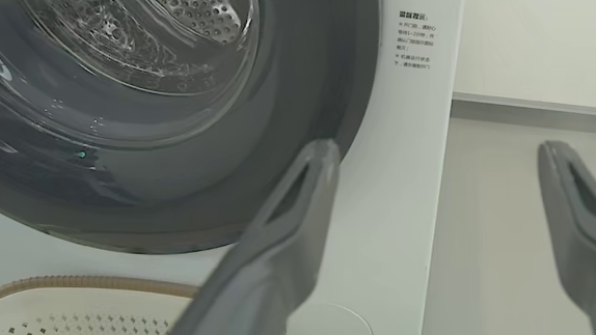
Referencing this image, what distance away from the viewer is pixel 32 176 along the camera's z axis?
1.692 ft

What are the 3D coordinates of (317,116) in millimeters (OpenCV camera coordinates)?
(14, -39, 388)

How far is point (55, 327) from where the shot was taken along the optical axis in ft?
2.097

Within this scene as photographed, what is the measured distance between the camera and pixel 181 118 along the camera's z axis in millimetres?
496

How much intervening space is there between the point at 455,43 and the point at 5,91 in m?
0.404

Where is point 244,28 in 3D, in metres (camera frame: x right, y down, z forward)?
(-0.042, -0.114, 0.429)

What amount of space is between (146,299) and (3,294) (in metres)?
0.143

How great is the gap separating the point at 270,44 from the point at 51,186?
25.3 cm

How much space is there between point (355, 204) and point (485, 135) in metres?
0.738

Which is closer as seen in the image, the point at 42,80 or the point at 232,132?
the point at 232,132

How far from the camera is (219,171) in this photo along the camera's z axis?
0.457m

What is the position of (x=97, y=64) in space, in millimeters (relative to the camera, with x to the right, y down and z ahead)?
(-181, -96, 515)

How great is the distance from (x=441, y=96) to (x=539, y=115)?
0.912m

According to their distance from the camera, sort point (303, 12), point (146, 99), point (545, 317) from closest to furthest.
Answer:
1. point (303, 12)
2. point (146, 99)
3. point (545, 317)

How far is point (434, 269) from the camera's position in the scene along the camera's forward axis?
780 millimetres

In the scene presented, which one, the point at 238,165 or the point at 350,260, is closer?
the point at 238,165

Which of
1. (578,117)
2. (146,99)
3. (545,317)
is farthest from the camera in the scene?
(578,117)

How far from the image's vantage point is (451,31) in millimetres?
368

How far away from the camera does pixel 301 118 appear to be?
1.307 feet

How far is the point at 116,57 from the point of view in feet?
1.655

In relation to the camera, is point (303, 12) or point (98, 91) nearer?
point (303, 12)

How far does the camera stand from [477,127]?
1133 millimetres

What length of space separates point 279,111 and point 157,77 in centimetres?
15.0
